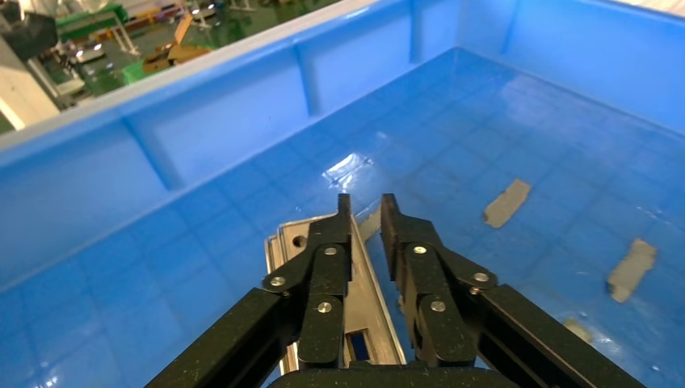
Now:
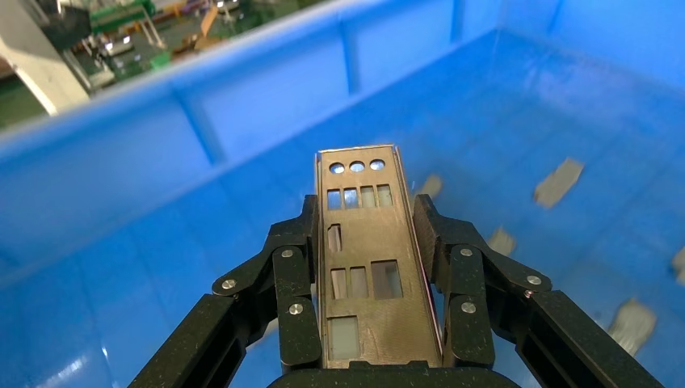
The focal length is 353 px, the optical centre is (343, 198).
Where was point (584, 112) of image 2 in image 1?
[534, 132]
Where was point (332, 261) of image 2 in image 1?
hidden
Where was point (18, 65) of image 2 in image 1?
out of view
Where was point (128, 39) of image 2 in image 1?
[99, 46]
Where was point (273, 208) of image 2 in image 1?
[228, 234]
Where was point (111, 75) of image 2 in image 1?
[81, 83]
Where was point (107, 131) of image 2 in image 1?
[50, 162]
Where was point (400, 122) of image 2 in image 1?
[358, 143]
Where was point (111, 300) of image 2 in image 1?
[54, 336]
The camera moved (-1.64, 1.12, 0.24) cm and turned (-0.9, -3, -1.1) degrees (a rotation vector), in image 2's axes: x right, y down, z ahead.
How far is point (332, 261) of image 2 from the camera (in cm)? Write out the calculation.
Match in image 1: hidden, so can't triangulate
Depth by eye ≈ 15.1 cm
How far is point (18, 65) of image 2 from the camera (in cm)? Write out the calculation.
Match in image 1: out of view, so can't triangulate
Depth by eye ≈ 135.3 cm
